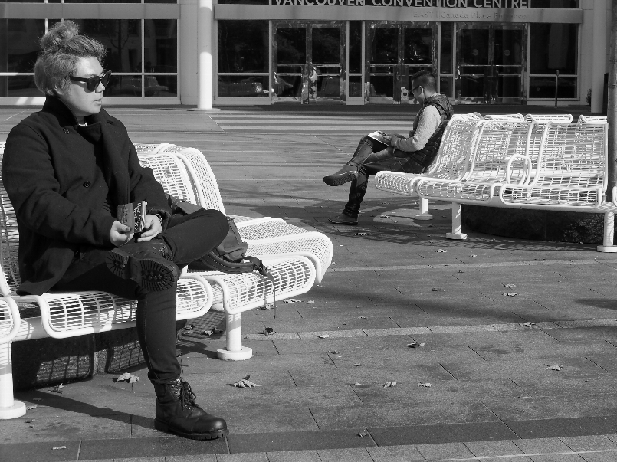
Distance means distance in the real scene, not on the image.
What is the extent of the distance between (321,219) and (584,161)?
246 centimetres

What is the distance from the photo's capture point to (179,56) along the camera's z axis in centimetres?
3312

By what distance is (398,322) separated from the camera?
5.83 meters

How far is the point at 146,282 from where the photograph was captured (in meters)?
4.00

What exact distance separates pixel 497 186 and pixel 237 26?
25853mm

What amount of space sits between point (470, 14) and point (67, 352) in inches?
1212

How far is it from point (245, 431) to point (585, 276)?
12.1 feet

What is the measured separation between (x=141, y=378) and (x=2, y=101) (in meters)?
29.6

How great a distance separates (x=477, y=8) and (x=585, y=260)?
1084 inches

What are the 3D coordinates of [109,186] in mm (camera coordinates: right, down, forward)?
(-849, -190, 4477)

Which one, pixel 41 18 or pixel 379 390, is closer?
pixel 379 390

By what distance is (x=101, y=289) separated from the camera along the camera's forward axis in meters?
4.25

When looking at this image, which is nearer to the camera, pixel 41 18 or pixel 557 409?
pixel 557 409

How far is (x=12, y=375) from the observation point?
4.47 metres

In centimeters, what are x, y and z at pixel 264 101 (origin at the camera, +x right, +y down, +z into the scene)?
(-144, -419, 3376)

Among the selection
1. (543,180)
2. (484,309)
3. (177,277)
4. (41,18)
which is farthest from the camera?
(41,18)

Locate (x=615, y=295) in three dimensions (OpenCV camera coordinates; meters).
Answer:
(1.90, 0.40, 6.49)

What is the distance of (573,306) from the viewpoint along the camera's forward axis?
618 centimetres

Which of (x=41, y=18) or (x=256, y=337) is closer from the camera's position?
(x=256, y=337)

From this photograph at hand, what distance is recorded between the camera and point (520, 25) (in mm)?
34128

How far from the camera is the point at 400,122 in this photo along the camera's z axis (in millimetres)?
24317

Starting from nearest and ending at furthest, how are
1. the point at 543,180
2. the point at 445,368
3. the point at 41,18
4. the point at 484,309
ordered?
the point at 445,368 < the point at 484,309 < the point at 543,180 < the point at 41,18

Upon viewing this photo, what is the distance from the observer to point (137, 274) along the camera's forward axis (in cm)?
400
